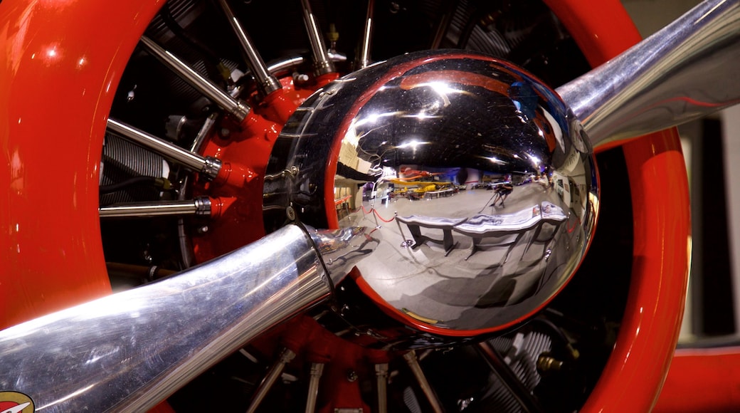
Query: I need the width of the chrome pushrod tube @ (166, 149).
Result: 0.02 m
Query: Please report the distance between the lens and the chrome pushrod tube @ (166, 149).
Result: 1.48 m
